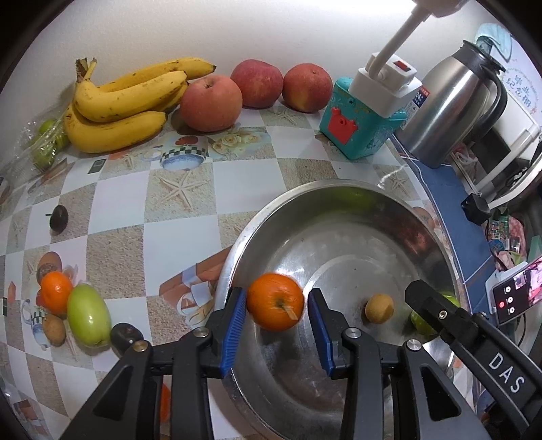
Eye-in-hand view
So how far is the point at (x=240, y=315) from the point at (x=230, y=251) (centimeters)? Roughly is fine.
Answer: 4 cm
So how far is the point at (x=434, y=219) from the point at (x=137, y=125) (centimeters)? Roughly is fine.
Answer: 39 cm
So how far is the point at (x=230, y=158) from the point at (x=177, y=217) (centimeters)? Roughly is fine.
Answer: 8 cm
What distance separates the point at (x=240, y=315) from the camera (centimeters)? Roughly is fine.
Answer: 10 cm
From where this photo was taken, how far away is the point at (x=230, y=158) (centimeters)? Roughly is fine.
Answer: 19 cm
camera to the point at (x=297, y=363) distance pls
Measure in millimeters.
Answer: 132 mm
